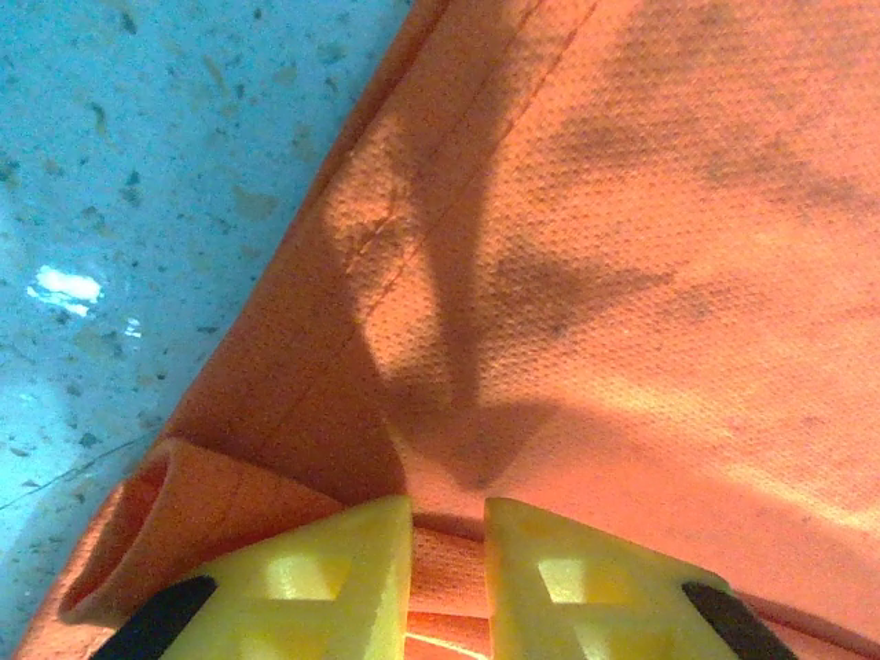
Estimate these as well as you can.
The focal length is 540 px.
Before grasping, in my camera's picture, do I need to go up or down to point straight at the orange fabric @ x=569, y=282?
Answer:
Nudge it up.
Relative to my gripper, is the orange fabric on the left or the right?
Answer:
Right, no doubt.
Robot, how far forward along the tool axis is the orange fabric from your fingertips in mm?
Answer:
Around 9 millimetres forward.
